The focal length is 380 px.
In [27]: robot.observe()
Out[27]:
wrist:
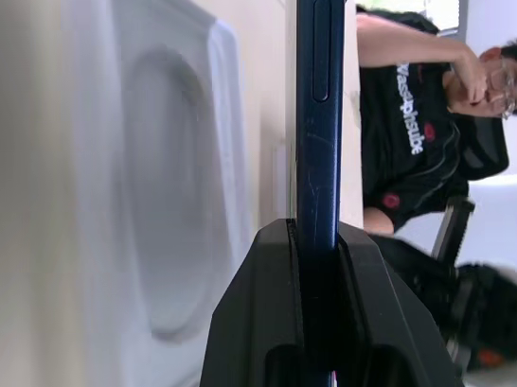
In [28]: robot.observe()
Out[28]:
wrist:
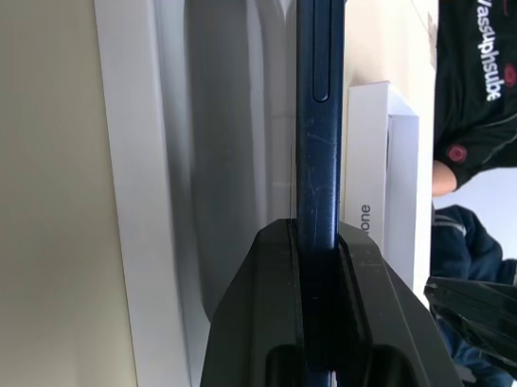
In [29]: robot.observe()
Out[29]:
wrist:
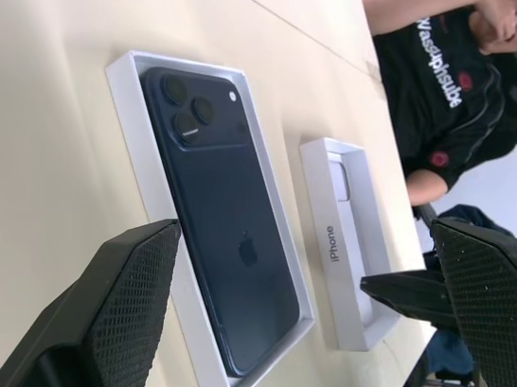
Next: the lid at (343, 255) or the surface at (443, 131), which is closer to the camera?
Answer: The lid at (343, 255).
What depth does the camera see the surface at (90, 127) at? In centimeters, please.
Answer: 16.1 cm.
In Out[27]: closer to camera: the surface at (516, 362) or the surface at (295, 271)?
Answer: The surface at (295, 271).
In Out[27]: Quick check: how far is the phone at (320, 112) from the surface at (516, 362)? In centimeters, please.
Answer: 16.9 cm.
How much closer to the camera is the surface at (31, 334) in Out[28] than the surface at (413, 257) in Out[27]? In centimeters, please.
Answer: 10.4 cm.
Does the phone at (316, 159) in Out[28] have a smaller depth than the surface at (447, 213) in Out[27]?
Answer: Yep.
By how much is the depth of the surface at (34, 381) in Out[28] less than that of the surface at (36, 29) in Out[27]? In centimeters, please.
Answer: 3.8 cm.
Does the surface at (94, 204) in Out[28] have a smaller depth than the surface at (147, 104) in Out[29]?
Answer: Yep.
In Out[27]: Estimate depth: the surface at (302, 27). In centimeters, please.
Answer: 7.5 cm.
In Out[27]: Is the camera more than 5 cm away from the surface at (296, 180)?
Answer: Yep.
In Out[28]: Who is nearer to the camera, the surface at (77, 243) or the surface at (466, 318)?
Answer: The surface at (77, 243).
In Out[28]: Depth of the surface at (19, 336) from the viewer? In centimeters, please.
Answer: 7.9 cm.
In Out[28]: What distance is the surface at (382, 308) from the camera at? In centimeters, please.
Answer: 6.0 cm.
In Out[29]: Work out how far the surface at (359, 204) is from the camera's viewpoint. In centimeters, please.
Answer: 38.0 cm.
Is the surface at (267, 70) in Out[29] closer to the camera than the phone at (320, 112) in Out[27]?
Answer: Nope.
